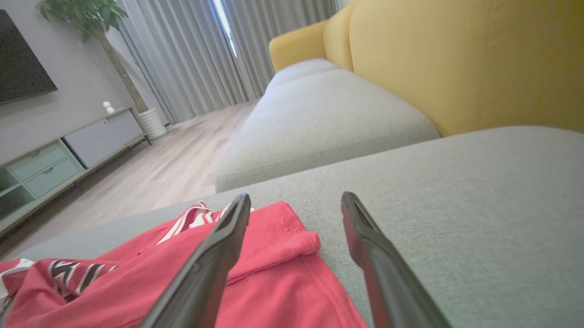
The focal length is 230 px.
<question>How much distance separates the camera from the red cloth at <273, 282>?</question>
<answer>Looks like 16.2cm.</answer>
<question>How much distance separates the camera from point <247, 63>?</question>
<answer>Looks like 322.8cm.</answer>
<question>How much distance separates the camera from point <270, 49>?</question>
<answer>Looks like 243.6cm.</answer>
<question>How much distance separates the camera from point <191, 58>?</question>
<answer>Looks like 320.1cm.</answer>
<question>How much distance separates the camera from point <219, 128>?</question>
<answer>Looks like 245.8cm.</answer>
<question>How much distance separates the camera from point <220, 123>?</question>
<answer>Looks like 265.0cm.</answer>
